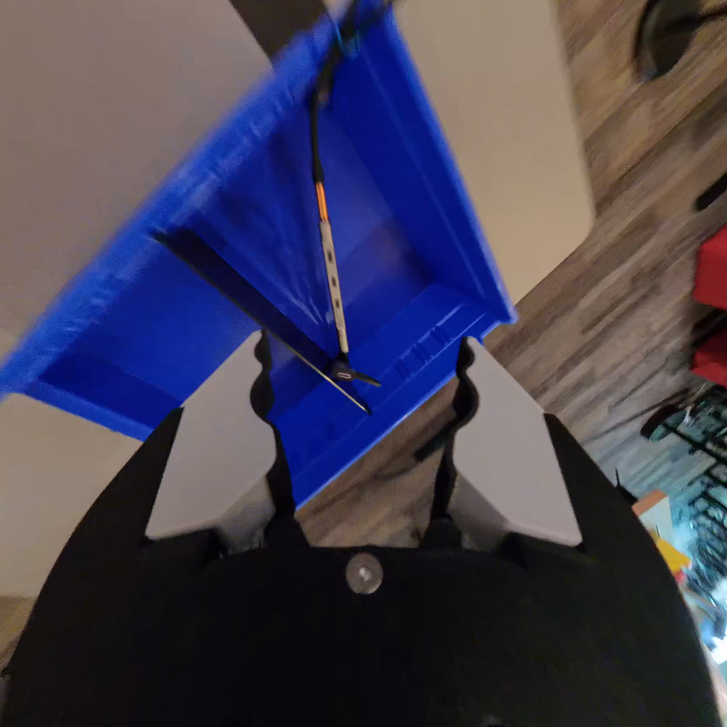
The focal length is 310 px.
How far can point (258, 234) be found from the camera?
0.240 m

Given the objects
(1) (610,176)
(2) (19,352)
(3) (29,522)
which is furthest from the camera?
(1) (610,176)

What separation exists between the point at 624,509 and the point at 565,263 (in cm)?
161.4

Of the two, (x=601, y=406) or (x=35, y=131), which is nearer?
(x=35, y=131)

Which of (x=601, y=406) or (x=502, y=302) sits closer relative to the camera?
(x=502, y=302)

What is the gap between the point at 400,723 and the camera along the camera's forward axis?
36 millimetres

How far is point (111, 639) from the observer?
0.147 ft

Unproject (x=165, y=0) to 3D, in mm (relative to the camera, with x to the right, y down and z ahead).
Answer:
(-110, -200, 169)

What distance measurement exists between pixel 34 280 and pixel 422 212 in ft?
0.913

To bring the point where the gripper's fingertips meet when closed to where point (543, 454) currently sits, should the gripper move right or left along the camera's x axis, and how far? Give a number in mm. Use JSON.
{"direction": "right", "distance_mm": 44}

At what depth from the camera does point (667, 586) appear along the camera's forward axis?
0.170ft

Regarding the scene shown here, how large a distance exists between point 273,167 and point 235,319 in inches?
4.92

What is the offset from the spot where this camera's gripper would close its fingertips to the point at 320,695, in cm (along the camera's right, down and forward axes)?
(-0.5, 5.7, -11.4)

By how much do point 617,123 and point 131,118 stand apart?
1558mm

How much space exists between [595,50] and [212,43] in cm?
134.9

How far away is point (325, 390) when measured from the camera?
332 millimetres

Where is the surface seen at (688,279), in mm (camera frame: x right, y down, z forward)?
(1853, -478, 1739)

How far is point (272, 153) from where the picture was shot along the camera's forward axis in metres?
0.217

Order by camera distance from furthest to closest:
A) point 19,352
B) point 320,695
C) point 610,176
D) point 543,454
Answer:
point 610,176
point 19,352
point 543,454
point 320,695

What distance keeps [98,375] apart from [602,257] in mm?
1832

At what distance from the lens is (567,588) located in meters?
0.051

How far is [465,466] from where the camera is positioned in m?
0.072

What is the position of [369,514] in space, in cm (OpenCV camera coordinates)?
(3.6, 92.3, 186.7)

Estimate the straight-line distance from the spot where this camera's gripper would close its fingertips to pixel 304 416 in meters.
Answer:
0.201

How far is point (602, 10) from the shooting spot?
891mm

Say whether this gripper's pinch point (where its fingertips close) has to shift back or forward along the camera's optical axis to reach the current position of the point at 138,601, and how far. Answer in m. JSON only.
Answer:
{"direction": "back", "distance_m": 0.103}

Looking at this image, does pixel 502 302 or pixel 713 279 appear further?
pixel 713 279
